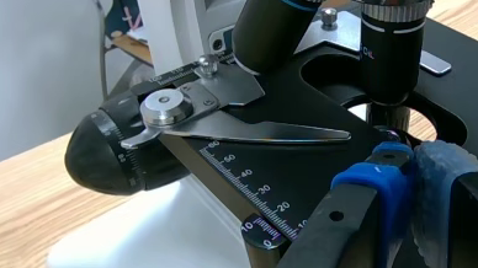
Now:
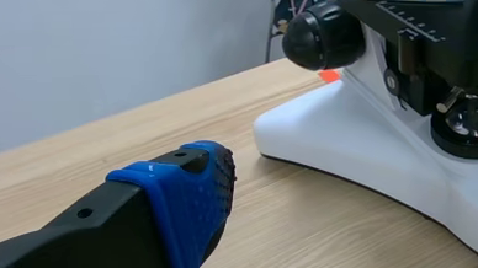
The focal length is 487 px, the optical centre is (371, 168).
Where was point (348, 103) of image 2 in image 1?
[188, 222]
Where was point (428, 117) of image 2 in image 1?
hidden
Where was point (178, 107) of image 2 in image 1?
out of view
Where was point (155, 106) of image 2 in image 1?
out of view
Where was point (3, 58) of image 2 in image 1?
out of view
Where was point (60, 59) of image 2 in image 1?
out of view
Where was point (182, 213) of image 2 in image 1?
on the gripper
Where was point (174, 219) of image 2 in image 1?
on the gripper
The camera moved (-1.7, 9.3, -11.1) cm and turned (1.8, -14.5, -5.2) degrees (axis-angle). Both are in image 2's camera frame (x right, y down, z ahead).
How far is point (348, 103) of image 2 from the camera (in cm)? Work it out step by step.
Same point in image 1: (188, 222)
Lens distortion: small
Corrected for the turn = (188, 222) rotated by (-1.8, 14.5, 5.2) degrees = (314, 223)
Parallax in y = 223 - 103 = 120 px
Pixels from centre = 223 - 168 = 55 px
Depth = (focal length * move down - pixels from centre * move ahead) / parallax = (487 * 9.3 - 55 * (-11.1)) / 120 = (4529.1 - (-610.5)) / 120 = 5139.6 / 120 = 42.8 cm
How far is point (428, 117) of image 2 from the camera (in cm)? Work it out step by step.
Same point in image 1: hidden, so can't triangulate
Estimated depth ≈ 37.9 cm
